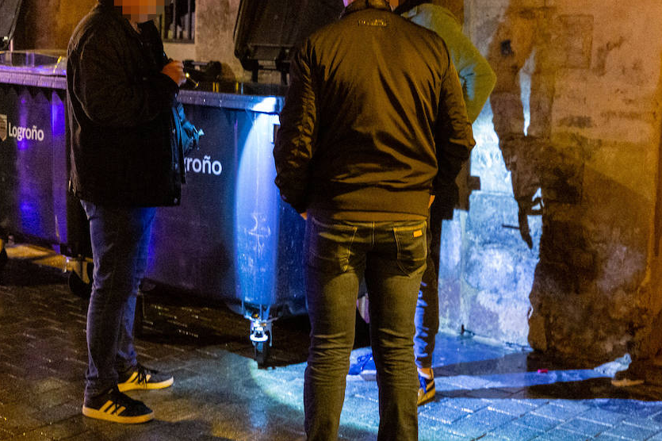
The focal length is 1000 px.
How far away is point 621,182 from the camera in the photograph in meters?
5.49

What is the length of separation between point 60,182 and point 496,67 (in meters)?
3.07

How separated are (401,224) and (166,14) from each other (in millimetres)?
5408

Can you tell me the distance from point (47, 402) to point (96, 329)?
55 centimetres

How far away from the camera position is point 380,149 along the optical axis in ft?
11.6

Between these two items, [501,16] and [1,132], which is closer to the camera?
[501,16]

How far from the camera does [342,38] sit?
3509mm

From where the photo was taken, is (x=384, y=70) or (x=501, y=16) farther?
(x=501, y=16)

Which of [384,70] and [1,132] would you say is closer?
[384,70]

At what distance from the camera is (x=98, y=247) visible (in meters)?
4.55

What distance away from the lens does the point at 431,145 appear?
369 cm

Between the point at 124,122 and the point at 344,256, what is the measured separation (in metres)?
1.33

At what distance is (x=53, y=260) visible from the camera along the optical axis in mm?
8157

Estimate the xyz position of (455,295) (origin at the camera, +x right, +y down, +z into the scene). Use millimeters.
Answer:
(783, 471, 6308)

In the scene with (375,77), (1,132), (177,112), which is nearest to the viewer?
(375,77)

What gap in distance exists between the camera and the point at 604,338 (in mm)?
5656

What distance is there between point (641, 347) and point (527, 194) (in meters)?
1.08

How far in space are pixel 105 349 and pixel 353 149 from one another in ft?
5.85

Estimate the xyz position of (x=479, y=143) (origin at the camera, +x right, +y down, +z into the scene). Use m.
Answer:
(0.89, -0.46, 6.03)

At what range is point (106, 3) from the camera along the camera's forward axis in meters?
4.37

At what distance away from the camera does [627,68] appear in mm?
5411

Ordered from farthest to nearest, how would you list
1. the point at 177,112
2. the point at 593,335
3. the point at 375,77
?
the point at 593,335 → the point at 177,112 → the point at 375,77

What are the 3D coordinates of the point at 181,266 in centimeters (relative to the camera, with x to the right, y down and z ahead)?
(-91, 28, 612)
